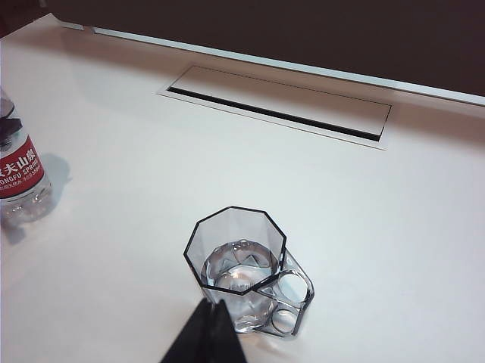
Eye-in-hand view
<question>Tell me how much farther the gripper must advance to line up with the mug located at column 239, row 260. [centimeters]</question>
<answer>19.0 cm.</answer>
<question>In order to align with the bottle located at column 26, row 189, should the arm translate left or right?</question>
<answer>Left.</answer>
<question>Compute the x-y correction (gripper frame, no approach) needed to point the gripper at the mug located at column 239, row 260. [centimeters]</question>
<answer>Left by 0.2 cm, down by 16.8 cm.</answer>
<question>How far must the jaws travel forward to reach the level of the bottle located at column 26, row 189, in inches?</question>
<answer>10.3 in.</answer>
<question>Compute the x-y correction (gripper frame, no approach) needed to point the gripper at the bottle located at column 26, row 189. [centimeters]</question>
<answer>Left by 24.7 cm, down by 13.2 cm.</answer>
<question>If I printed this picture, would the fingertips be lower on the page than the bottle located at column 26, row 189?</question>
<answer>Yes.</answer>
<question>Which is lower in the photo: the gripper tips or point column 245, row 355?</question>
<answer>Point column 245, row 355.</answer>
